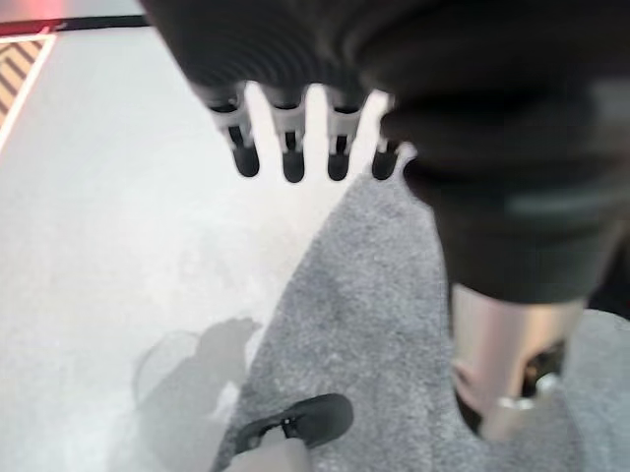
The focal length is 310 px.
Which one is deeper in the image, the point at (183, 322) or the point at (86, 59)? The point at (86, 59)
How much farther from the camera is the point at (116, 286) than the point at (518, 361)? 539 millimetres
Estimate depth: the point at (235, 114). 121 millimetres
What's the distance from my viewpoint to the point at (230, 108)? 112 millimetres
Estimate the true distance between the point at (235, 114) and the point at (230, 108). 9 millimetres
